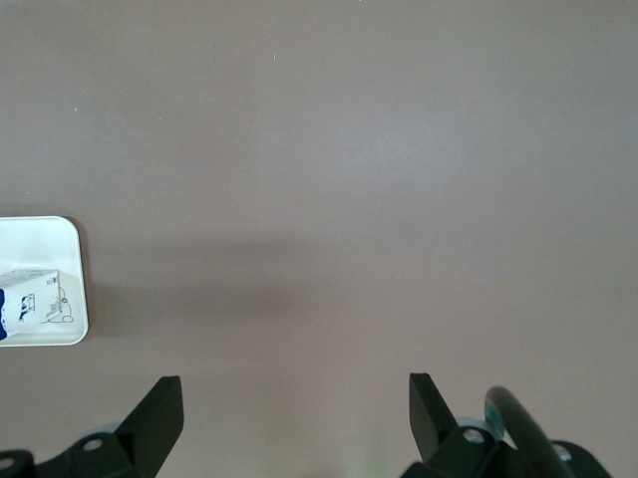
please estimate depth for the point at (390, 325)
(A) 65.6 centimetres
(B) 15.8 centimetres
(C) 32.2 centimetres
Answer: A
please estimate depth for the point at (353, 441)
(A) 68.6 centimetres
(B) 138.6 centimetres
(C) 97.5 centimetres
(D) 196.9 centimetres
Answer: A
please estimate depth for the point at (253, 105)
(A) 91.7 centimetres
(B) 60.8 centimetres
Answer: B
